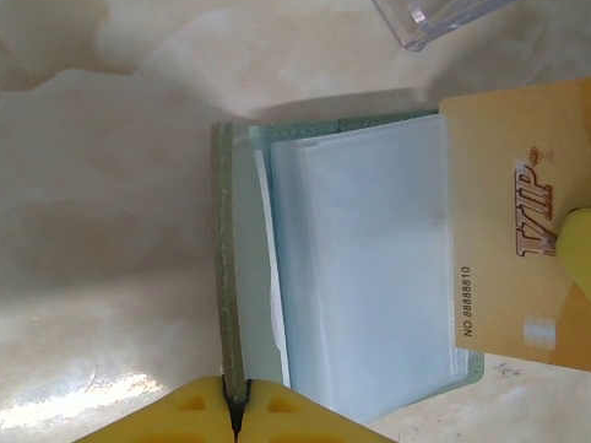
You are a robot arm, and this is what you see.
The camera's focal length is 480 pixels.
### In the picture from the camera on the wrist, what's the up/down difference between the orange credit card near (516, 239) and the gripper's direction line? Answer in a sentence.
In the eye-in-hand camera, the up/down gap between the gripper's aim and the orange credit card near (516, 239) is 5mm up.

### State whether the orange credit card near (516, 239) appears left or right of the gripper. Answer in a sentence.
Relative to the end effector, the orange credit card near (516, 239) falls on the right.

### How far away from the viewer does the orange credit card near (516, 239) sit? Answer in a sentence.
In this image, the depth of the orange credit card near (516, 239) is roughly 148mm.

